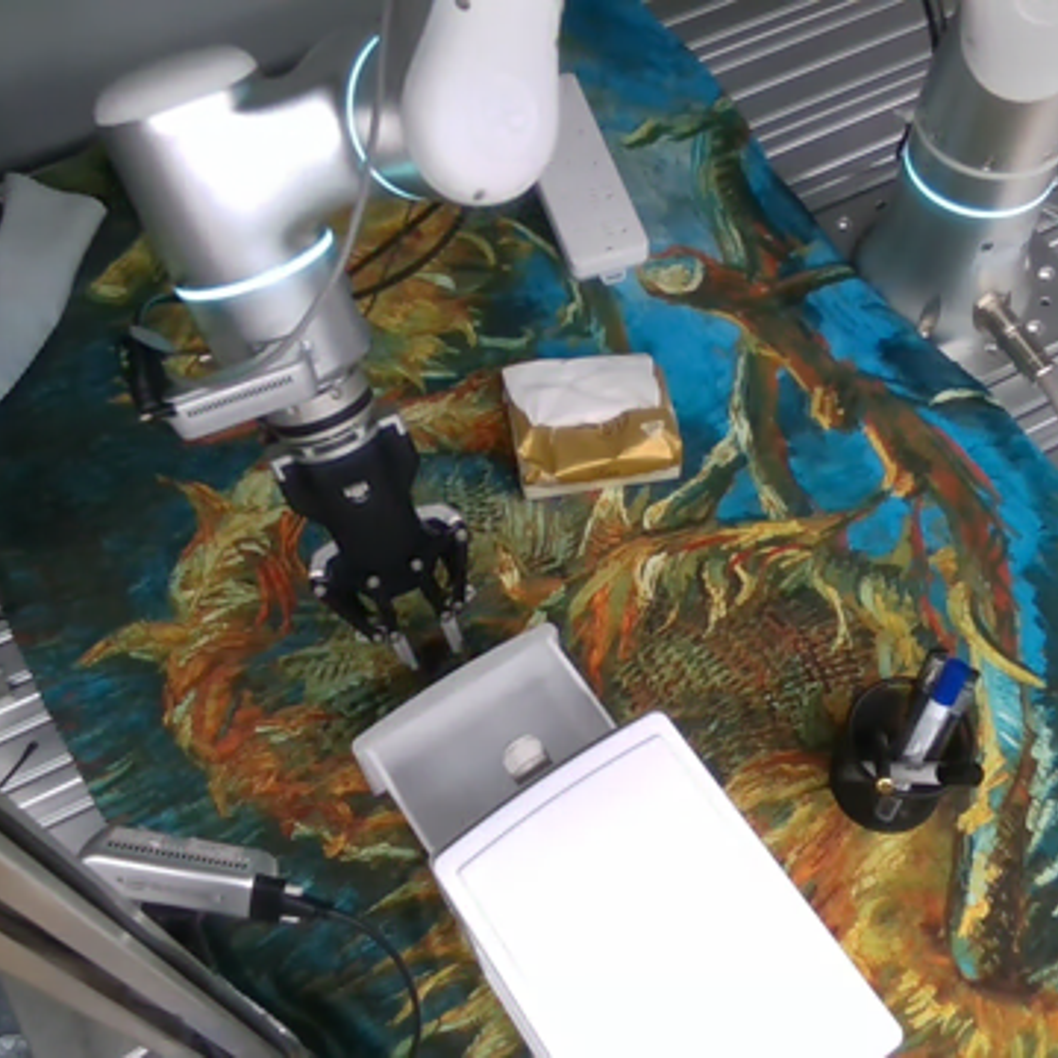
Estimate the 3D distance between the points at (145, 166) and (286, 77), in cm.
9.3
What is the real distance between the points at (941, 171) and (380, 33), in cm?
47.7
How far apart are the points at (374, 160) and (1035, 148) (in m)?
0.515
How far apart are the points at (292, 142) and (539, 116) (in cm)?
14.4
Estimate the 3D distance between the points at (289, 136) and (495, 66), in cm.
13.1
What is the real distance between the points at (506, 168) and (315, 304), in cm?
15.2
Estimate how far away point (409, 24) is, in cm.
74.1
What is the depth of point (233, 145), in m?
0.761
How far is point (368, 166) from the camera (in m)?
0.788
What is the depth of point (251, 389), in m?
0.836
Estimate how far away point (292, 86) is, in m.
0.766
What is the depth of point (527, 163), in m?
0.763
